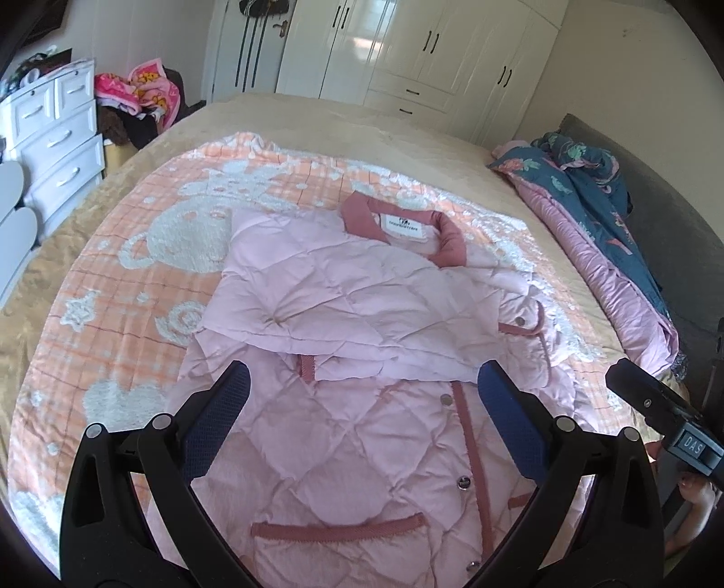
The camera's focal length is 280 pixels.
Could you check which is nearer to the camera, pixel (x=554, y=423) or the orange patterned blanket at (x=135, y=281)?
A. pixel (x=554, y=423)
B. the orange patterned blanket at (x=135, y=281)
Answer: A
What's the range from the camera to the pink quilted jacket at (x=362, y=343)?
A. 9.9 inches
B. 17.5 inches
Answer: A
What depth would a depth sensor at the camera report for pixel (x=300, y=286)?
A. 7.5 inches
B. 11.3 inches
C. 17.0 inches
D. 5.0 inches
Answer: B
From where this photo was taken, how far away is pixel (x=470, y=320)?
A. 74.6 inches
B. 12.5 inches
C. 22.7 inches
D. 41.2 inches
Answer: B
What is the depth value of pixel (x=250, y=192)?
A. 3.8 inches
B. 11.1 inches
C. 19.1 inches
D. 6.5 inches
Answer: C
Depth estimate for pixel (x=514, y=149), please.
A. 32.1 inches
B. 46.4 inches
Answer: B
